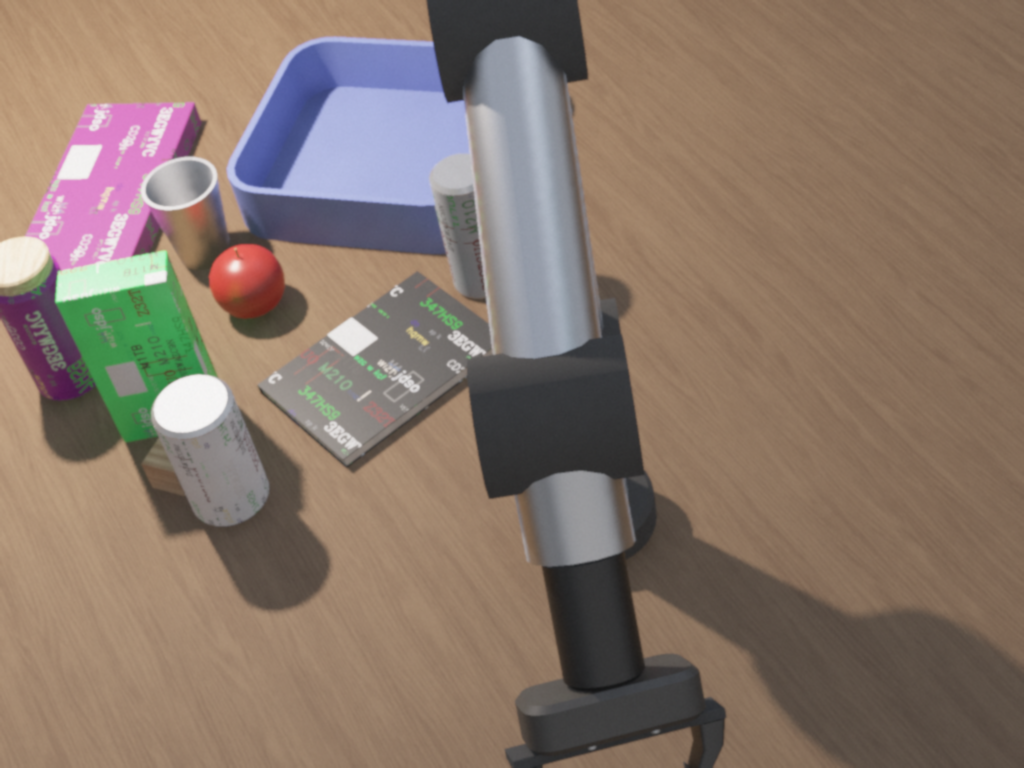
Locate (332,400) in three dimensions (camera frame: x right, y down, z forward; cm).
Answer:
(-15.5, 1.4, 146.6)

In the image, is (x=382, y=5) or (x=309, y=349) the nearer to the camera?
(x=309, y=349)

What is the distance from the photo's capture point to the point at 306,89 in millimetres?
1756

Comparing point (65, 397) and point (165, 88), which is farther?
point (165, 88)

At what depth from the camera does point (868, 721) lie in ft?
3.952

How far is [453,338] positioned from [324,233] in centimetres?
19.6

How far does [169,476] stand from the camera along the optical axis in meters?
1.419

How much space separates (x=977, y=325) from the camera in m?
1.434

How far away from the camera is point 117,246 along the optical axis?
1618 millimetres

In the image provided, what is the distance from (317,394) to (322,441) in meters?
0.054

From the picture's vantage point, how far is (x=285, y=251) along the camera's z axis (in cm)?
162.0

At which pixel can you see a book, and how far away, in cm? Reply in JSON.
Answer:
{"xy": [379, 368], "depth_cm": 148.4}

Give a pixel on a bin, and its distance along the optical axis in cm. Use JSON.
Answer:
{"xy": [349, 147], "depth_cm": 170.4}

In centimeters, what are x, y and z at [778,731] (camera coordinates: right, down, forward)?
(18.9, 24.7, 120.9)

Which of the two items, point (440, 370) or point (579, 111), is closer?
point (440, 370)

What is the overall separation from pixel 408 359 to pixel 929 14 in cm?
66.2

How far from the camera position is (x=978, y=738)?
118.4 cm

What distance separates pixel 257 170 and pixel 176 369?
315 mm

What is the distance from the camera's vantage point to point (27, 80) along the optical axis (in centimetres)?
186.5
